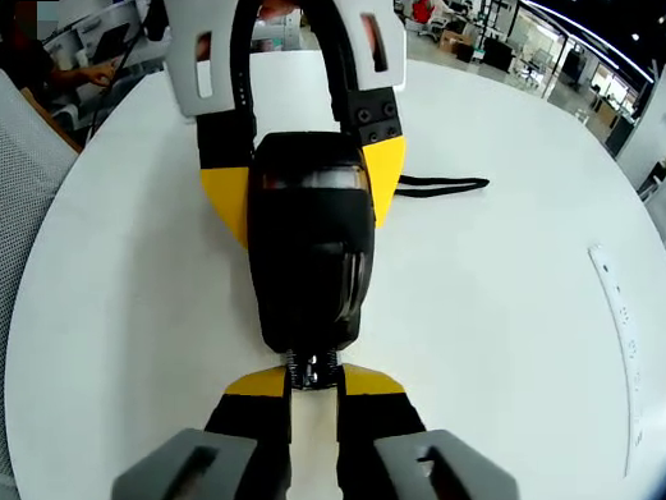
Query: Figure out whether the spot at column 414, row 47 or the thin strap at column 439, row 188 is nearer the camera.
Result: the thin strap at column 439, row 188
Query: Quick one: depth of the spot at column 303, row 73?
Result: 31.6 centimeters
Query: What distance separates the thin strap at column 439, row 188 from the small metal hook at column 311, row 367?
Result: 16.5 centimeters
